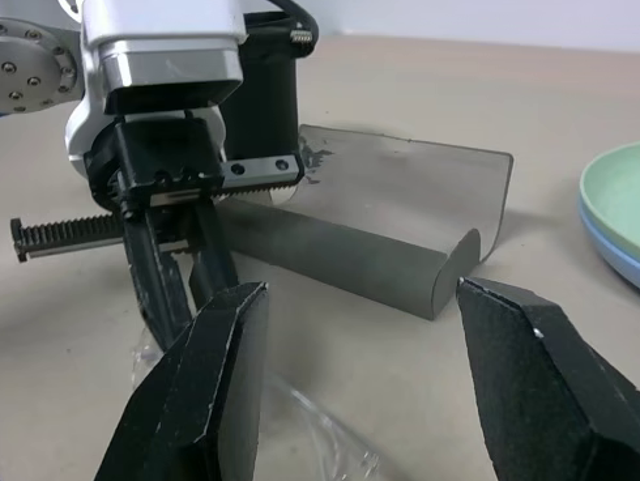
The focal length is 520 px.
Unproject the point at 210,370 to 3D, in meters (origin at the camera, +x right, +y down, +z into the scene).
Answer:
(-0.015, 0.017, 0.069)

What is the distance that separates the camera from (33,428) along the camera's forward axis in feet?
0.68

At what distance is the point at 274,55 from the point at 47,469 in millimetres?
177

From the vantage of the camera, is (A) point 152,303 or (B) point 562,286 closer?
(A) point 152,303

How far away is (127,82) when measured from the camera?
0.15 metres

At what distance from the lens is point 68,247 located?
20.9cm

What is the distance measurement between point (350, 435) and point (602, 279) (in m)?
0.15

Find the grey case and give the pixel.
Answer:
(376,225)

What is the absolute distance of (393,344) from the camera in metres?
0.23

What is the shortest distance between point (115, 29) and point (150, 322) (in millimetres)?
98

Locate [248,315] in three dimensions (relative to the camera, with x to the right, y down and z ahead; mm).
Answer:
(-11, 12, 81)

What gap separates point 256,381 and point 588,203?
21.3cm

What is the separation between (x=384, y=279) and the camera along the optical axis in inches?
9.25

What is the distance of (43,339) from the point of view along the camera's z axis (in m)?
0.26

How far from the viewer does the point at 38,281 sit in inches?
11.88

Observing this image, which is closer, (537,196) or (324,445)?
(324,445)

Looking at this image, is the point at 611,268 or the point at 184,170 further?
the point at 611,268

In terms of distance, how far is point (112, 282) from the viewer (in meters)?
0.29
